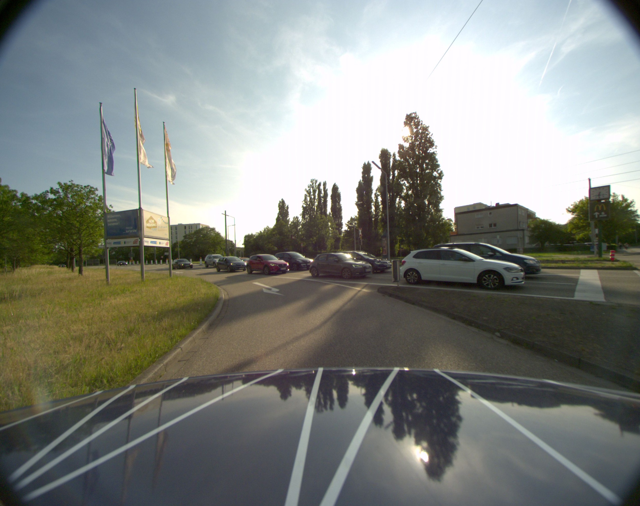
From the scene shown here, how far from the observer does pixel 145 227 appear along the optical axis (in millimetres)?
13164

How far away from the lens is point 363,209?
6104 centimetres

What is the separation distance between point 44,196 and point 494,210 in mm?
78964

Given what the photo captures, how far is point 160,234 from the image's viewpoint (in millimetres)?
14769

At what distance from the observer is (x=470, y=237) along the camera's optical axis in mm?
60244

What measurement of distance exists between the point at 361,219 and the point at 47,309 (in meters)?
58.2

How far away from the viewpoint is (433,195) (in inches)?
1689

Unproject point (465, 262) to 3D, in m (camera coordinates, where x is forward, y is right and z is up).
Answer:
(7.87, 5.04, -0.23)

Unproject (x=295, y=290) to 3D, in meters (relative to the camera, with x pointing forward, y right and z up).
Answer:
(9.96, -1.15, -1.55)

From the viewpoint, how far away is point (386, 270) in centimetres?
1427

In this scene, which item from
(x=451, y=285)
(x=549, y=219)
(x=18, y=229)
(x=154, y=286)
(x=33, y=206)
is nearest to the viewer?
(x=451, y=285)

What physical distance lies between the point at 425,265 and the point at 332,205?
68460 millimetres

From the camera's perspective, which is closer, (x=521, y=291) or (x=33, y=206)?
(x=521, y=291)

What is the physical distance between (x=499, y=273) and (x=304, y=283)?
8.21 meters

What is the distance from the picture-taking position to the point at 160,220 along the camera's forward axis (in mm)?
14802

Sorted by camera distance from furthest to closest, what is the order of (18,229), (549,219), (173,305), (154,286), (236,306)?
(549,219) → (18,229) → (154,286) → (236,306) → (173,305)

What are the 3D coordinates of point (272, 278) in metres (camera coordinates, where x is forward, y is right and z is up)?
(15.19, -3.32, -1.52)

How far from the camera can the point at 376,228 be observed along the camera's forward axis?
6421cm

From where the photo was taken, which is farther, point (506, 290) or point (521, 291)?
point (521, 291)

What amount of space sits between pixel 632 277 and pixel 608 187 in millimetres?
12187

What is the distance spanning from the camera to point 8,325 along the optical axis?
5.17 m

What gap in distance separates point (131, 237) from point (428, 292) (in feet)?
51.4

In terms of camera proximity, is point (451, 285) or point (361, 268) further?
point (361, 268)
